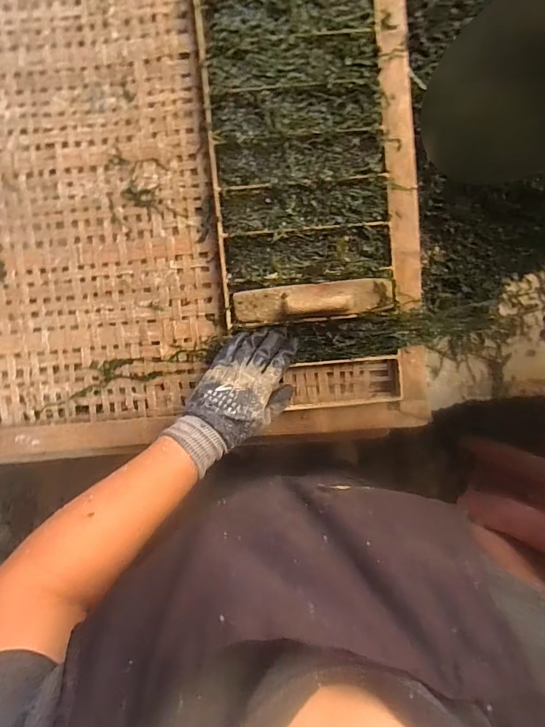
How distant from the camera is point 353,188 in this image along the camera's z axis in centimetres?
53.0

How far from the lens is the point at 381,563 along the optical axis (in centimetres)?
24.1

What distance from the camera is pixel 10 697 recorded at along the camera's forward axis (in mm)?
212

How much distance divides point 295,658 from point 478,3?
886mm

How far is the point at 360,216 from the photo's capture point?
1.746 feet

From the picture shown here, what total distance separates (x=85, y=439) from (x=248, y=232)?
378 mm

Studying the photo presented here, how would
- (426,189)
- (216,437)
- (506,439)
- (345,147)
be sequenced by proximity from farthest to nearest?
(506,439) → (426,189) → (345,147) → (216,437)

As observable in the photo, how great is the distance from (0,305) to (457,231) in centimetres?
70.9

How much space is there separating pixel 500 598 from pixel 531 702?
0.177 ft

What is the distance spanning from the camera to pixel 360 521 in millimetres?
268

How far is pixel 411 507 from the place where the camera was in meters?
0.29

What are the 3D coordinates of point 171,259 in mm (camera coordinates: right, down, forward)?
(-141, -144, 562)

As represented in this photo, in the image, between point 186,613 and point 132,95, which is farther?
point 132,95

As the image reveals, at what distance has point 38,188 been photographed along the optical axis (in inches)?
21.99

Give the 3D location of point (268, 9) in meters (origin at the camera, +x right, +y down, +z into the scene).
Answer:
(-0.005, -0.451, 0.513)

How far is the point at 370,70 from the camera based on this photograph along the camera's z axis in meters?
0.52

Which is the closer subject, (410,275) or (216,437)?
(216,437)

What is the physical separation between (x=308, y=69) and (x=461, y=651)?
61.7 centimetres

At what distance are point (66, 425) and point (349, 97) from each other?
1.955 ft

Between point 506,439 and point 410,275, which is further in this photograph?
point 506,439

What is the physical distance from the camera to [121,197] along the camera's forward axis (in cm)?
56.0

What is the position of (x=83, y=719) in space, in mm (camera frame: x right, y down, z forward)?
(-83, 157, 177)

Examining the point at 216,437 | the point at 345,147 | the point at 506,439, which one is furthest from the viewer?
the point at 506,439
